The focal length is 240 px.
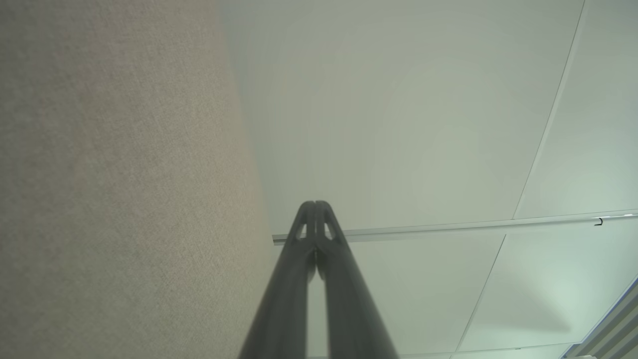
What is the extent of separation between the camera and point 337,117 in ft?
2.557

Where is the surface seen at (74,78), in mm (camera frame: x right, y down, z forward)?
(-146, -66, 136)

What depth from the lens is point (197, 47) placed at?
0.281 meters

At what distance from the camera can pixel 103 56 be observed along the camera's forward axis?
0.155 meters

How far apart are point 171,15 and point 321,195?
2.379 ft

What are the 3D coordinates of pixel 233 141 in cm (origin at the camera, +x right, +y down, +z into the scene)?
(-13.4, -7.4, 37.1)

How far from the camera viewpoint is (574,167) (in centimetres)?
77.5

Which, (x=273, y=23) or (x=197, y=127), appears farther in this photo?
(x=273, y=23)

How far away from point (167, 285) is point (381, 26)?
73.7 cm

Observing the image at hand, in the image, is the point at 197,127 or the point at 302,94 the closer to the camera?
the point at 197,127

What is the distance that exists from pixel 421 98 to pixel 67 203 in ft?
2.601

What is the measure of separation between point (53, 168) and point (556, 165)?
1.134 meters

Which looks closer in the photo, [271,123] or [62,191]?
[62,191]

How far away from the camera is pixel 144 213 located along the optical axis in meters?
0.186

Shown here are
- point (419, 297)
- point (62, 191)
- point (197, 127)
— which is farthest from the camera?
point (419, 297)

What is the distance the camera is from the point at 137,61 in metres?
0.184

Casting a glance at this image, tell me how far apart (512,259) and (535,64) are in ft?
2.385

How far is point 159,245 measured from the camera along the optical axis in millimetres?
200

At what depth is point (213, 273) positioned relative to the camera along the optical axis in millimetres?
279

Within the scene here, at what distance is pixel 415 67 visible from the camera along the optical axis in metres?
0.685

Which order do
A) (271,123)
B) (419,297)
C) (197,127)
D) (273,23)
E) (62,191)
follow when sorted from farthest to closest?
(419,297)
(271,123)
(273,23)
(197,127)
(62,191)

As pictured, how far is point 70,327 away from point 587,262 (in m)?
1.470

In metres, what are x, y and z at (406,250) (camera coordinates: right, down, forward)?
(0.359, 0.253, 1.027)
